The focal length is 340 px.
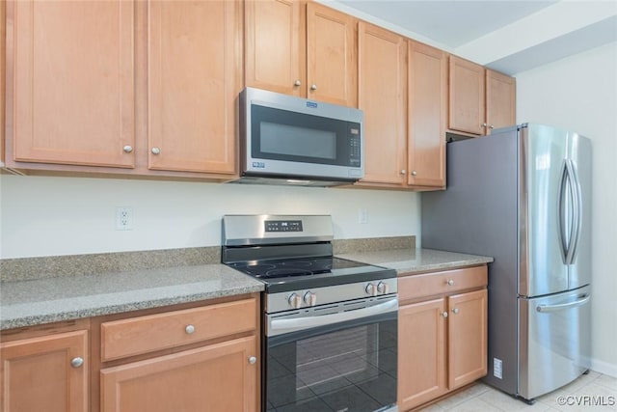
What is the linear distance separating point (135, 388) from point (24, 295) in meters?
0.52

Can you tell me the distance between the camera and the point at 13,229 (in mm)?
1477

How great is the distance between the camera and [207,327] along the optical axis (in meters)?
1.30

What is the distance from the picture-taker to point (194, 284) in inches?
55.3

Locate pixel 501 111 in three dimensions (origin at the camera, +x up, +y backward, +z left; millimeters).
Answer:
(782, -2832, -1599)

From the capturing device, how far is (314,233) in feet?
7.09

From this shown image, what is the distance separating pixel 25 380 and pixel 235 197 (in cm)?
121

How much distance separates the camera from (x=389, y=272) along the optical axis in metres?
1.71

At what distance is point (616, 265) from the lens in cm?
239

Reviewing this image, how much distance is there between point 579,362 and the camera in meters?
2.31

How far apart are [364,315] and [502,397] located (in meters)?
1.24

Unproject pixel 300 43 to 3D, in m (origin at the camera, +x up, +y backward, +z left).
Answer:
(0.89, -1.89, 0.05)

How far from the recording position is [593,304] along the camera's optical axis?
8.16 feet

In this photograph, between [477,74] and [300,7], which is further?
[477,74]

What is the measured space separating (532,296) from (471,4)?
1.94m

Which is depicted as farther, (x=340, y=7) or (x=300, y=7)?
(x=340, y=7)

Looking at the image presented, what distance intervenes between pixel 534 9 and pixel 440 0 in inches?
27.1

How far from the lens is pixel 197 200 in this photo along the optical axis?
1.88 meters

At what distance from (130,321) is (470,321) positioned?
1911mm

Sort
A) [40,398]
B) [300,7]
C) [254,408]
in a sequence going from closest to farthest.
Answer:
[40,398]
[254,408]
[300,7]

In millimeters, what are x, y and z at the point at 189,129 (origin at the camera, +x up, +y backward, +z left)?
(350, -1574, 548)

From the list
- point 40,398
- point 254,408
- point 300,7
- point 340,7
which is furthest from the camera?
point 340,7

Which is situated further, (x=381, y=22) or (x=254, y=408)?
(x=381, y=22)
